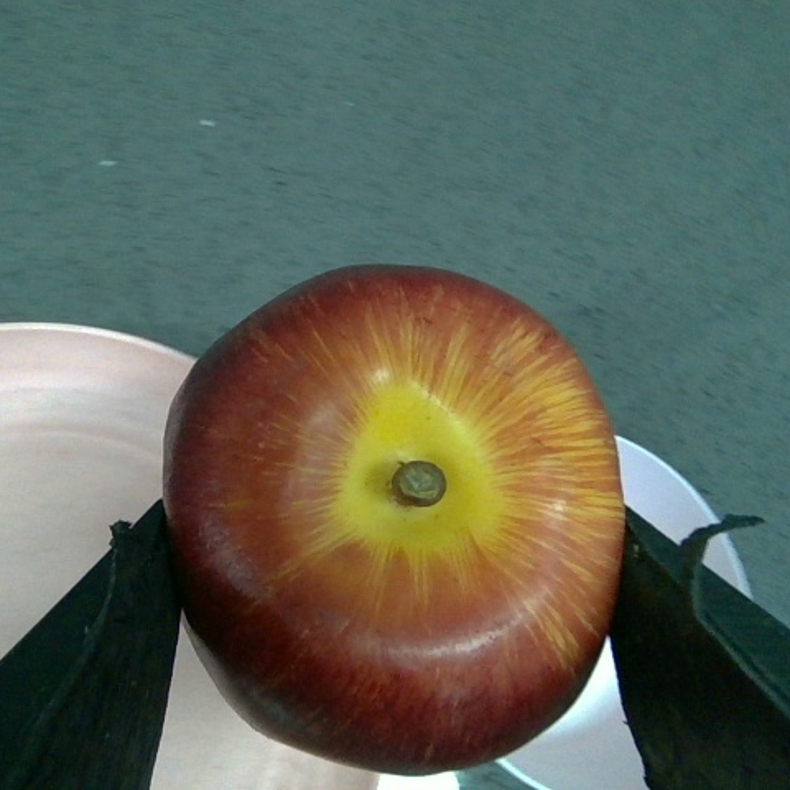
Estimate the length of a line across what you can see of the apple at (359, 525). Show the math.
Physical span: about 6.1 cm
Endpoints: (175, 557), (619, 480)
Apparent span = sqrt((619 - 175)^2 + (557 - 480)^2) = 451 px
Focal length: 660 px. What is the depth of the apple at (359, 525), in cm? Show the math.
Depth = focal length * physical span / apparent span = 660 * 6.1 / 451 = 8.9 cm
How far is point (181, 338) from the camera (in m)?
0.263
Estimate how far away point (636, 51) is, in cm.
40.4
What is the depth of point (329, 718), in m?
0.081
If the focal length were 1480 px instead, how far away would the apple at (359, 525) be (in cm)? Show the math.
Depth = focal length * physical span / apparent span = 1480 * 6.1 / 451 = 20.0 cm
